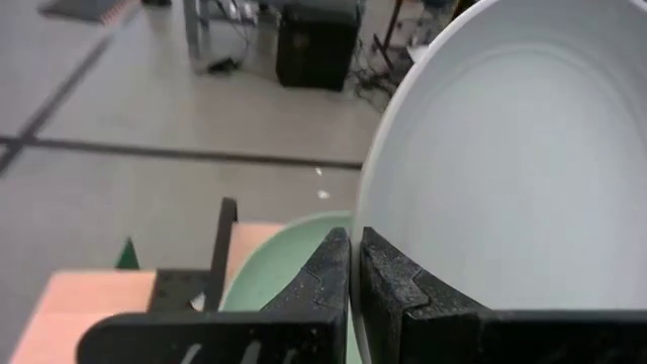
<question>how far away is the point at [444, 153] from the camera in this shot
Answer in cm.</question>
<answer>12.0 centimeters</answer>
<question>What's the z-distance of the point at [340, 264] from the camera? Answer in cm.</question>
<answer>7.4 centimeters</answer>
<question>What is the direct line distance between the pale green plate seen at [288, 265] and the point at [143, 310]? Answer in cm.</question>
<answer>21.6 centimeters</answer>
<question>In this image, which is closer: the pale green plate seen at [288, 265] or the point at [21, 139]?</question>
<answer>The pale green plate seen at [288, 265]</answer>
